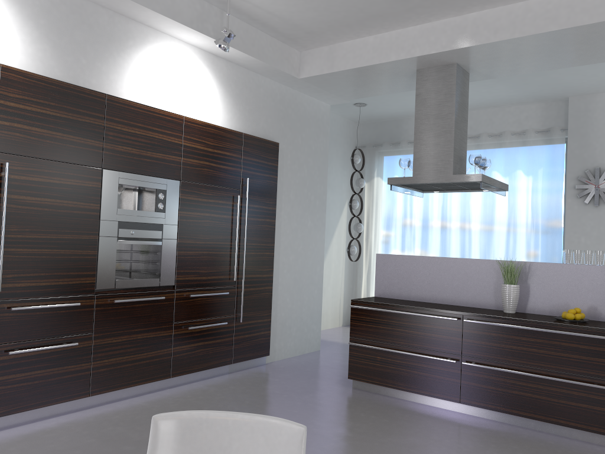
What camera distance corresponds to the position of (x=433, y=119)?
5.22 m

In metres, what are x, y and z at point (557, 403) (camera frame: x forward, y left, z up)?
(3.96, -1.93, -1.33)

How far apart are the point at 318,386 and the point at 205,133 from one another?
267cm

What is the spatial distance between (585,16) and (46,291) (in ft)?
15.2

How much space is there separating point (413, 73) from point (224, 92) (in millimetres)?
1979

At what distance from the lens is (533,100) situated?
7295mm

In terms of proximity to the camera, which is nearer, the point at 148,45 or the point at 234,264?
the point at 148,45

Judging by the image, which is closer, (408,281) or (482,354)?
(482,354)

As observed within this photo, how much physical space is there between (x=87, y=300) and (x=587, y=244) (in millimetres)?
6081

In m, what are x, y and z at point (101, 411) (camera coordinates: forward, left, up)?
(4.09, 1.57, -1.44)

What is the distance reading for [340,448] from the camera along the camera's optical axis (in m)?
3.55

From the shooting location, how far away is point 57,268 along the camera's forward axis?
153 inches

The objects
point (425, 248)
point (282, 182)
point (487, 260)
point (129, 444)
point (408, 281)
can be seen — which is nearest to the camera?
point (129, 444)

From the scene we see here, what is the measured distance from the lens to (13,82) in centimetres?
360

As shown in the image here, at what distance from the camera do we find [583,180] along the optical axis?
22.6 feet

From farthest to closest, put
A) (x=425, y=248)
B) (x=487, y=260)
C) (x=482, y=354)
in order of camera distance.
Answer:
(x=425, y=248) → (x=487, y=260) → (x=482, y=354)

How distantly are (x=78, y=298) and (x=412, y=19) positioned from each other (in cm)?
380

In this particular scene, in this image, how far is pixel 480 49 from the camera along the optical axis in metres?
4.75

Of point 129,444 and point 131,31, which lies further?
point 131,31

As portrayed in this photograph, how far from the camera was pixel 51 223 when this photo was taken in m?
3.84

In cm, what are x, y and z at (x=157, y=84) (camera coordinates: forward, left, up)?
(465, 129, 127)

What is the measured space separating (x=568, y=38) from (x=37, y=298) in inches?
185

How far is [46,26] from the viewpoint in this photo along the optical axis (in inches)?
151
